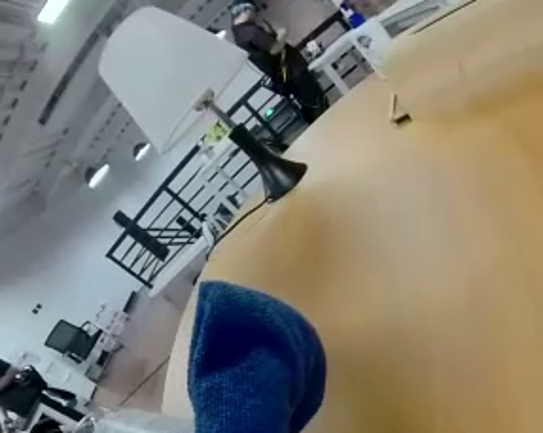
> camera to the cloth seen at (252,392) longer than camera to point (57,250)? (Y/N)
N.
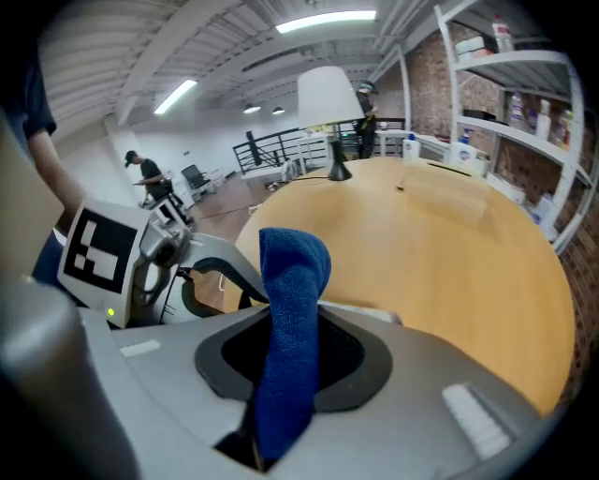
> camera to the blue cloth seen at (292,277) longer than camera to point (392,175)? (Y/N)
N.
